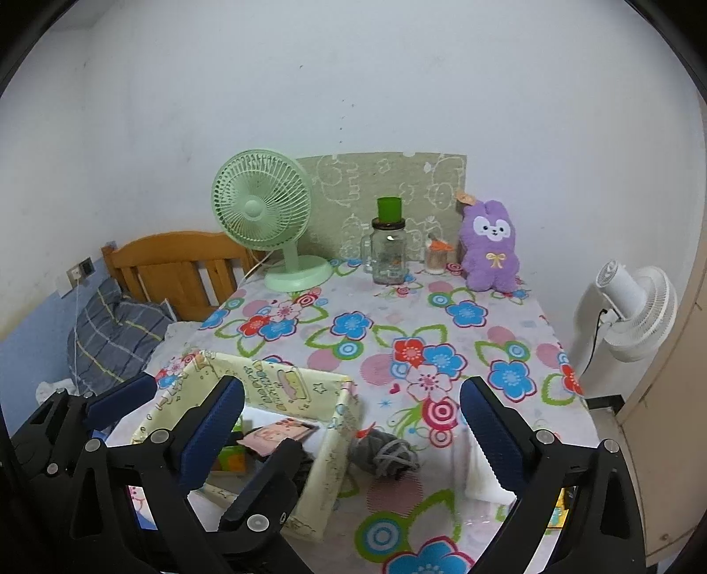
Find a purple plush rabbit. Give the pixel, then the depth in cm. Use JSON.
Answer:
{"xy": [488, 251], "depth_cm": 52.6}

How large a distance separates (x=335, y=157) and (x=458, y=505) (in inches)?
28.05

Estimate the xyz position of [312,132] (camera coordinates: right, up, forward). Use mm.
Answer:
(-97, 424, 579)

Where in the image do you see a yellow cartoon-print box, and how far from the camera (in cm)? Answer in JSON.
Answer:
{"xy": [318, 463], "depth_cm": 18.1}

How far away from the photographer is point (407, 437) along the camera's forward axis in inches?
11.46

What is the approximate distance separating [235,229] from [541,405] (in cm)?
62.1

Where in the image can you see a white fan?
[632,304]

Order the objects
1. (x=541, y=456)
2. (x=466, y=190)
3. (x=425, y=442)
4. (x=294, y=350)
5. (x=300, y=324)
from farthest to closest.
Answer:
(x=466, y=190) → (x=300, y=324) → (x=294, y=350) → (x=425, y=442) → (x=541, y=456)

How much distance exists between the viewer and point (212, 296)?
923 mm

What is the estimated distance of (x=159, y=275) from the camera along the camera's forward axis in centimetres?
90.0

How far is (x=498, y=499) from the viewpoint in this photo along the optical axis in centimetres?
18.3

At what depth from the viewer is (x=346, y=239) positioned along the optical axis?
2.370 ft

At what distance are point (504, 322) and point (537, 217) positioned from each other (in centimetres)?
34.3

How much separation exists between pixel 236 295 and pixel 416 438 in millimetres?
522

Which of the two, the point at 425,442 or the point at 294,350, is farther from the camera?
the point at 294,350

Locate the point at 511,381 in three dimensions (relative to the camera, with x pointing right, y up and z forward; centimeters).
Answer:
(23.4, -11.5, 33.7)

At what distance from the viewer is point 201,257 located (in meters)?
0.803

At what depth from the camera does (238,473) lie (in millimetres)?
234

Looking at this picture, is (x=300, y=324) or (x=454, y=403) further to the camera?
(x=300, y=324)

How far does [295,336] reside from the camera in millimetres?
476

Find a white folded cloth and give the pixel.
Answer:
[479, 476]
